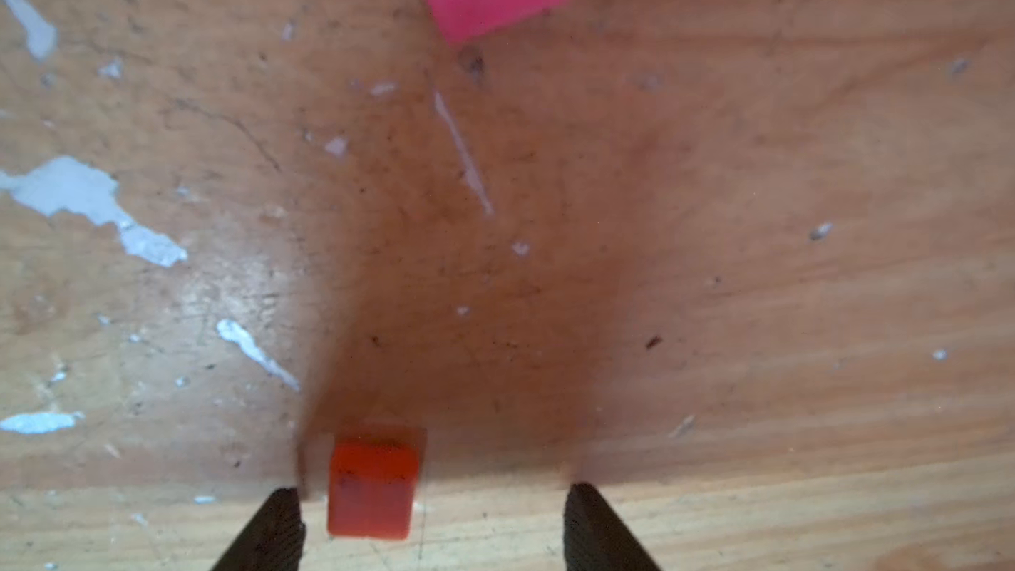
To grasp the orange cap at pixel (373, 493), the gripper must open about 17 millimetres.
From the viewpoint of this photo, the table at pixel (804, 341) is 93 millimetres away.
The orange cap at pixel (373, 493) sits 96 millimetres from the camera.
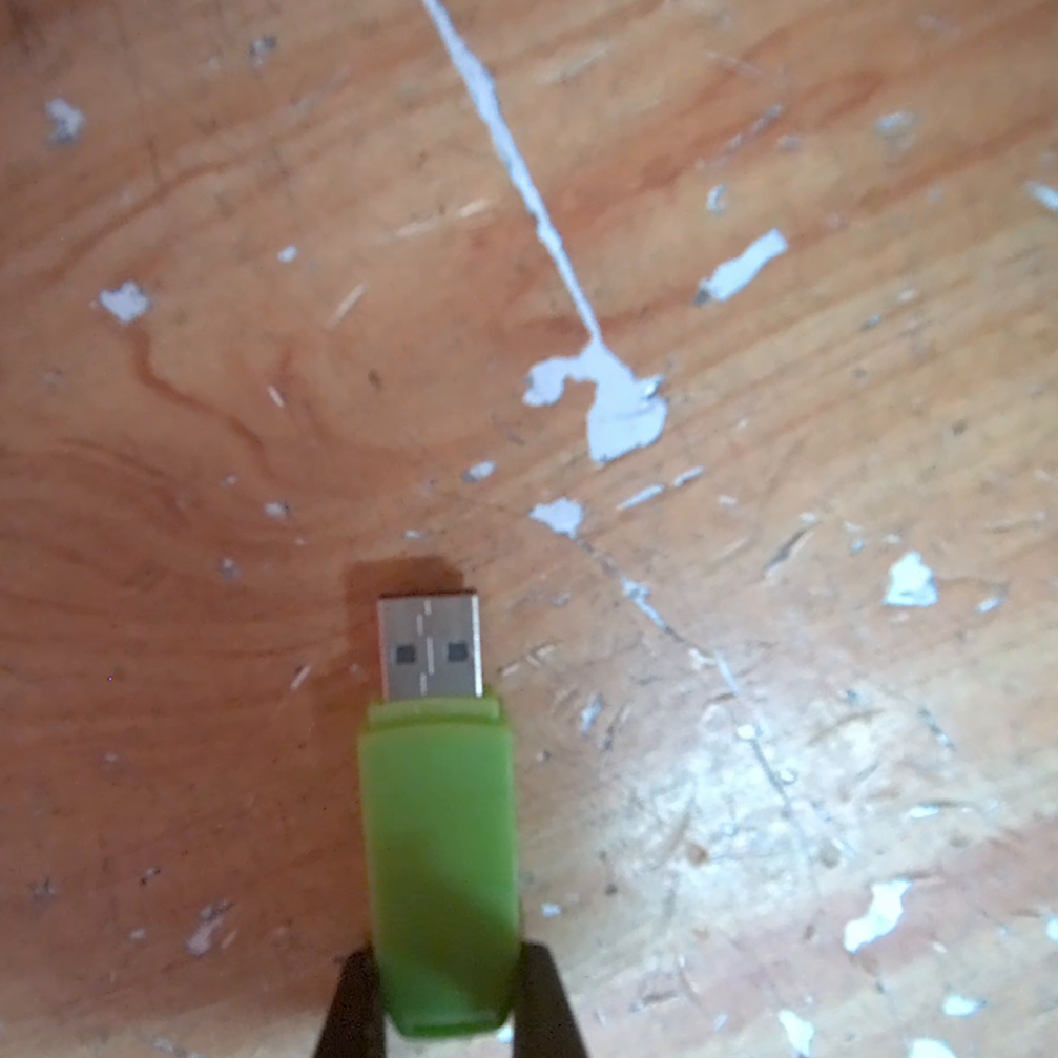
To grasp the green usb drive at pixel (438, 848), the gripper must open about 18 millimetres.
From the viewpoint of this photo, the green usb drive at pixel (438, 848) is 86 millimetres away.
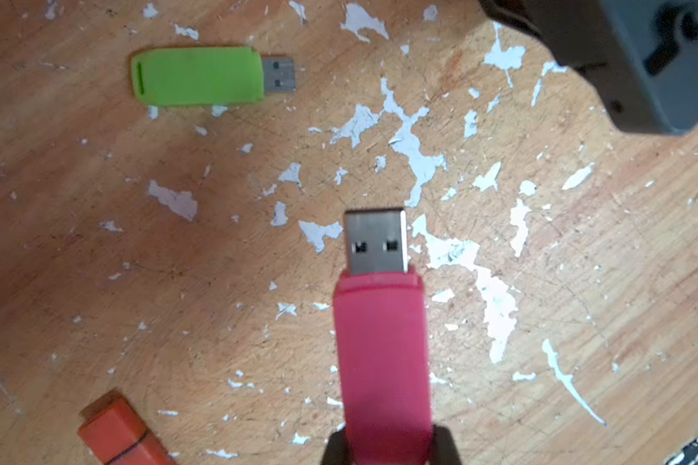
From the viewpoint of this photo, the orange drive at pixel (141, 464) is 161 millimetres away.
